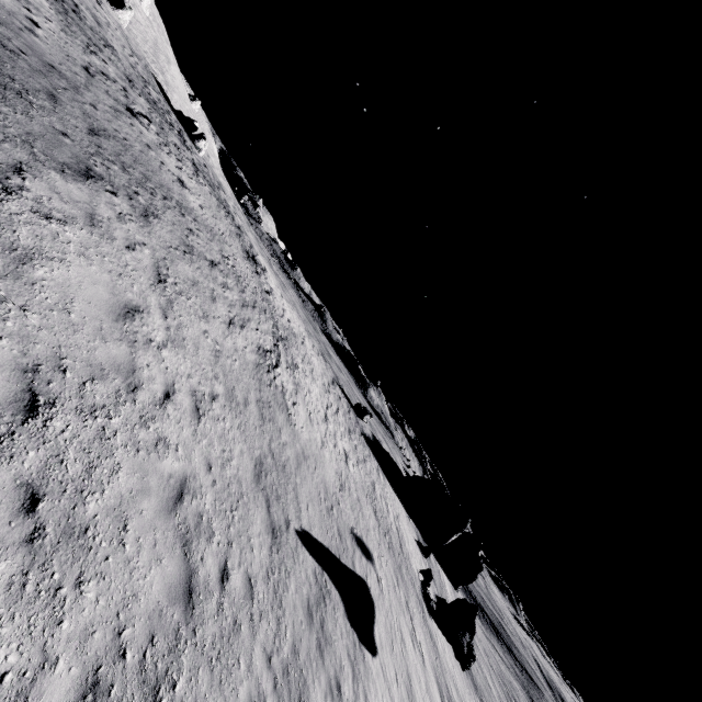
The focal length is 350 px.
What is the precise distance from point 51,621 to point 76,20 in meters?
20.8

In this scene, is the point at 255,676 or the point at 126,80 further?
the point at 126,80

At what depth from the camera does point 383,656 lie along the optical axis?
13.7 meters

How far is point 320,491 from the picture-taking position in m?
15.6

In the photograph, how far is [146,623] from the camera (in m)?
5.11

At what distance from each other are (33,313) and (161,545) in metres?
4.39

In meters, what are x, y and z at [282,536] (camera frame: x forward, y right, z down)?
(10.43, -2.04, 5.52)

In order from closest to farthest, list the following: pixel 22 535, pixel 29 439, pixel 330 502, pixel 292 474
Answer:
pixel 22 535 < pixel 29 439 < pixel 292 474 < pixel 330 502

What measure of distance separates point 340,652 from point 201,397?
8.59 meters

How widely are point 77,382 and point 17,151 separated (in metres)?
5.08

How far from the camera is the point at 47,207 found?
706cm

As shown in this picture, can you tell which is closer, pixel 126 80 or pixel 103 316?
pixel 103 316

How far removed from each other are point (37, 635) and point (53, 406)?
113 inches

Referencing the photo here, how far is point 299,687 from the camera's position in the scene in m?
7.86

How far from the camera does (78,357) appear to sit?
6.11 m

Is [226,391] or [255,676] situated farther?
[226,391]

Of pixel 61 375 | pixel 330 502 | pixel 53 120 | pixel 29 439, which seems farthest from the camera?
pixel 330 502

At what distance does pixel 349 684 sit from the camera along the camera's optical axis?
1001cm

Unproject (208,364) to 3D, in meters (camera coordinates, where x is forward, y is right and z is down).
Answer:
(10.80, -4.37, 0.42)

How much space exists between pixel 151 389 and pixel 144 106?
17.4 meters

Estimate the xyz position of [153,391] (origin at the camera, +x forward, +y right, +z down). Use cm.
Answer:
(761, -429, 87)

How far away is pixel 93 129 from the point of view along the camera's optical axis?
34.6 feet

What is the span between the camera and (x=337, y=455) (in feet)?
69.8
